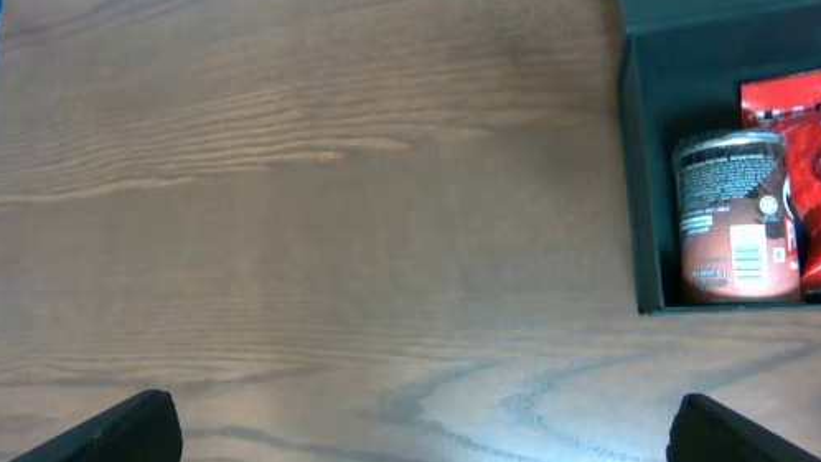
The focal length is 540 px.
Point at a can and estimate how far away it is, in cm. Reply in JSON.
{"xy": [729, 164], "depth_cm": 32.2}
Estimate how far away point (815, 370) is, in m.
0.35
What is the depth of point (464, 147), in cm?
44.9
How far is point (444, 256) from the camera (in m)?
0.44
